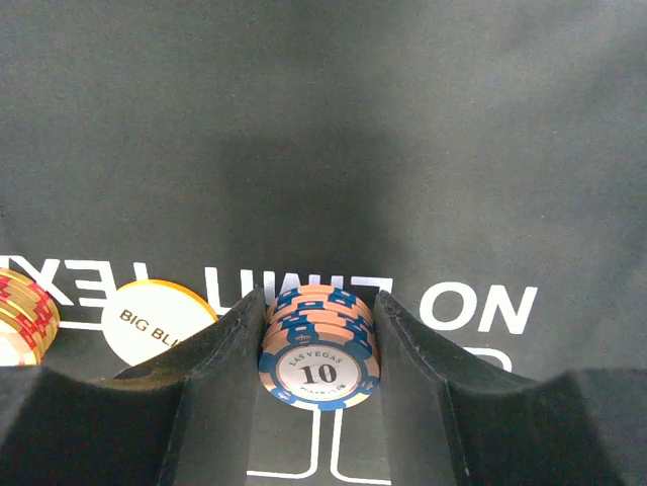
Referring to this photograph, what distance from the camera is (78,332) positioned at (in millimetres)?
164

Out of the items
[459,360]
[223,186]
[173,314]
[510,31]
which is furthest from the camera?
[173,314]

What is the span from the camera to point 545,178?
128 millimetres

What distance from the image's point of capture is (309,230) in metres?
0.139

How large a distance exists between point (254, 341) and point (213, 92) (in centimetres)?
7.7

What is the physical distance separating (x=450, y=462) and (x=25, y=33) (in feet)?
0.498

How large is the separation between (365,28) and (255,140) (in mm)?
46

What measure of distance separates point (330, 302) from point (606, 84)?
0.105 m

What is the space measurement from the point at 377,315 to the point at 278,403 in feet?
0.241

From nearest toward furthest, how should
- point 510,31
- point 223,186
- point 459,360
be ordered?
point 459,360, point 510,31, point 223,186

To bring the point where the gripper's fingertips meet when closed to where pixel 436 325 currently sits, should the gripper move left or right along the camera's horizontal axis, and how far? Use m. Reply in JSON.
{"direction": "right", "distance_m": 0.046}

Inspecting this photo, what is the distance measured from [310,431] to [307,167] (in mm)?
128

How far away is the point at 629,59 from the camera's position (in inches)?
4.39

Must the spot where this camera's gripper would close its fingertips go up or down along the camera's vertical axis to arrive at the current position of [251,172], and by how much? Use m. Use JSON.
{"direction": "up", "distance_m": 0.044}

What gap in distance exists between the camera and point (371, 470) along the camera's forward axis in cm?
20.0

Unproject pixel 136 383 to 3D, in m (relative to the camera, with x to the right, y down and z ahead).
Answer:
(-0.030, 0.022, 0.063)

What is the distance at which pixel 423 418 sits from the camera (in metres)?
0.079

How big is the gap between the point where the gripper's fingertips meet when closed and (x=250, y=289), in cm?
2.7

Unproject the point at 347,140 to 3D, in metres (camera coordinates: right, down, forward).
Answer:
(0.007, -0.033, 0.124)

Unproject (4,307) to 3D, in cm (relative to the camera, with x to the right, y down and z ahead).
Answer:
(-11.4, 2.1, 14.0)

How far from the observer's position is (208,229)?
140mm

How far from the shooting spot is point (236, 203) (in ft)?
0.443

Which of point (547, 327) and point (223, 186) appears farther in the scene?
point (547, 327)

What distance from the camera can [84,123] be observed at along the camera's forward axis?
124 millimetres

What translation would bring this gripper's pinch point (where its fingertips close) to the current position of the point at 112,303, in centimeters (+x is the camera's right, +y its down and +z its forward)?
(-8.1, 0.2, 0.4)

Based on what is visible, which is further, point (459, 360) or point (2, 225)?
point (2, 225)
